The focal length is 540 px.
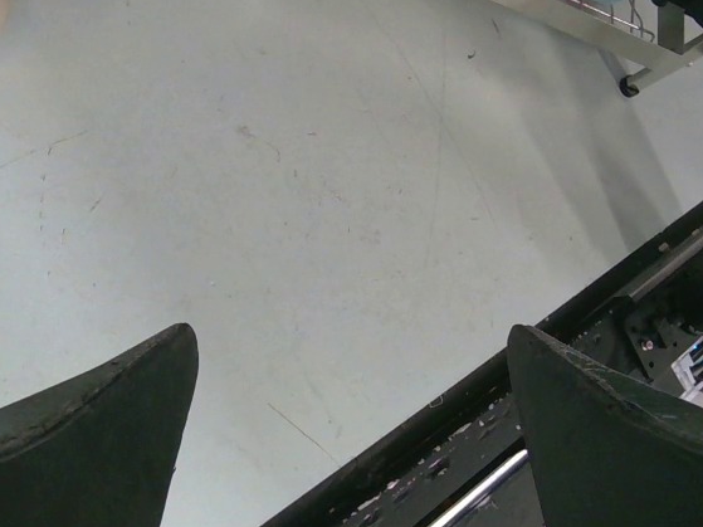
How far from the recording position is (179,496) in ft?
1.230

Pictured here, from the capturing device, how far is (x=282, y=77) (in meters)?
0.446

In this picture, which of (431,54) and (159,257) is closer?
(159,257)

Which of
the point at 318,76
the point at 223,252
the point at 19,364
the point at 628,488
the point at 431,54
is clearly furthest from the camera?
the point at 431,54

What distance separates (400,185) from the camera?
18.54 inches

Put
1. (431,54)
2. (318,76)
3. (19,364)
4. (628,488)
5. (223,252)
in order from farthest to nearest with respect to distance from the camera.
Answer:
(431,54) > (318,76) > (223,252) > (19,364) > (628,488)

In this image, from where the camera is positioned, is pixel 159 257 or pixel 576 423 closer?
pixel 576 423

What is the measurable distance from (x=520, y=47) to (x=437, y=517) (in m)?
0.449

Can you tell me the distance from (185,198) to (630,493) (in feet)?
1.224

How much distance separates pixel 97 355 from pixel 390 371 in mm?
221

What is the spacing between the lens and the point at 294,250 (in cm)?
42.9

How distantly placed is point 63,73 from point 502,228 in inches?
14.95

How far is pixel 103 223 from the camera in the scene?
382 mm

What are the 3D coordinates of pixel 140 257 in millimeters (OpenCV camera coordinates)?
(-151, -4, 388)

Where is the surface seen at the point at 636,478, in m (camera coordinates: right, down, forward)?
(0.043, 0.032, 0.080)

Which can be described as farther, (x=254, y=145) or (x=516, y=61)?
(x=516, y=61)

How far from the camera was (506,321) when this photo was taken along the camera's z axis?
491 mm

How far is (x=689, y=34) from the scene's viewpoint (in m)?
0.602

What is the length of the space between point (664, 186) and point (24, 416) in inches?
25.56

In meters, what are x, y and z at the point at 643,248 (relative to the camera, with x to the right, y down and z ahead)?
(0.309, -0.016, 0.568)

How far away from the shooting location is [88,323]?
37.0 centimetres

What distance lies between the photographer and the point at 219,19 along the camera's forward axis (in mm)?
434

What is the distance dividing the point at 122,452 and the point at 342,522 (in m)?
0.350
